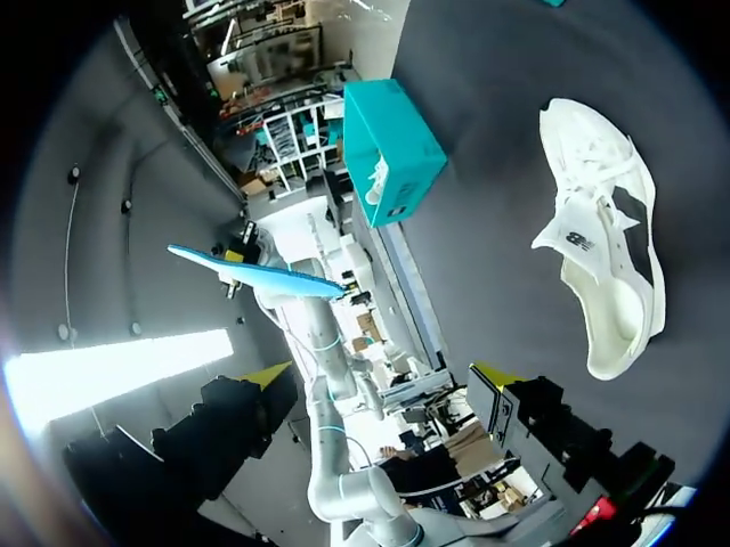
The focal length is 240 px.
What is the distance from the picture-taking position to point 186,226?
3.036 m

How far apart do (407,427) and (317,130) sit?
20.640ft

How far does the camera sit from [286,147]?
3258 mm

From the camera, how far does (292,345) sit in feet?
15.282

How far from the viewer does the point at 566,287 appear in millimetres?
281

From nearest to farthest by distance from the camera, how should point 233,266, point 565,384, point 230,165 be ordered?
point 233,266, point 565,384, point 230,165

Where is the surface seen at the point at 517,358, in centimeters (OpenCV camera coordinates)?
(30.5, 17.7, 46.3)

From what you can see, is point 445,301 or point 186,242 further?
point 186,242

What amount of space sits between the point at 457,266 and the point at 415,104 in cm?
42.4

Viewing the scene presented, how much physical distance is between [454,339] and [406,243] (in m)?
0.411

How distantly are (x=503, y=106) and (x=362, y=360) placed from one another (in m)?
1.750

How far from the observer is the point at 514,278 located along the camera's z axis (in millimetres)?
399

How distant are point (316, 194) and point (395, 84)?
4.443 meters

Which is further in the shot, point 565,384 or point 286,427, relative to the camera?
point 286,427

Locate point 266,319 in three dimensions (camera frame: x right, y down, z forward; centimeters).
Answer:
(-249.6, 84.0, 467.0)

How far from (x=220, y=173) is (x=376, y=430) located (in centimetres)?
640.1

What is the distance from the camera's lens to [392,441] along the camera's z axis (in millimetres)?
4759

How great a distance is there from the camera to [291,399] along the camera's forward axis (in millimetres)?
99

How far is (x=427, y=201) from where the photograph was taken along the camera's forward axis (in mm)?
630

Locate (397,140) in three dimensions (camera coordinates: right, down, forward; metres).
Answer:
(0.030, -0.290, 0.436)

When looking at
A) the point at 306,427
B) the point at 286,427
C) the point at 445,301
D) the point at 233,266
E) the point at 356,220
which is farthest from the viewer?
the point at 306,427

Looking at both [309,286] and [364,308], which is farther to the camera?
[364,308]

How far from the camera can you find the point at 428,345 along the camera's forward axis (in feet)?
4.374
